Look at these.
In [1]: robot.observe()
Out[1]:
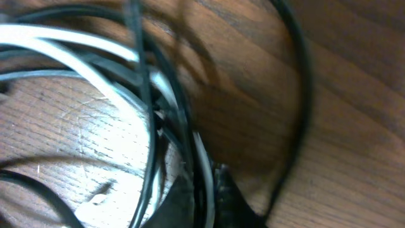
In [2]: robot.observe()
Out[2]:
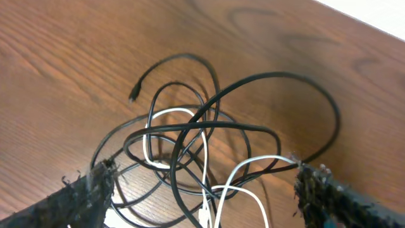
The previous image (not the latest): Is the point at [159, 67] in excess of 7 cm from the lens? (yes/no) yes
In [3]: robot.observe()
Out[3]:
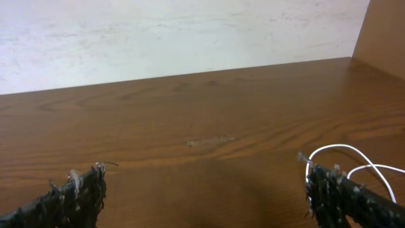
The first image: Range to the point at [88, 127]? 9.9 cm
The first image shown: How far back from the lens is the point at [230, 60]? 9.2 cm
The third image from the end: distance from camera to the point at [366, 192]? 10.2 cm
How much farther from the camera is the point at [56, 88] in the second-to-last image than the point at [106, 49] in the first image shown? 22.9 cm
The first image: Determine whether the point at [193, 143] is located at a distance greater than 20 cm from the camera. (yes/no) no
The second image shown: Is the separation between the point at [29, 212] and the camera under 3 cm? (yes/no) no
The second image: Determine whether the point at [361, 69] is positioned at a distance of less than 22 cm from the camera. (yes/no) no
